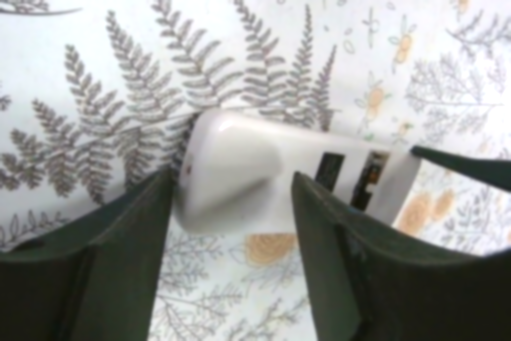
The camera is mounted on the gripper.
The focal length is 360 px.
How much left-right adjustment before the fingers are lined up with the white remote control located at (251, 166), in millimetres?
Right 8 millimeters

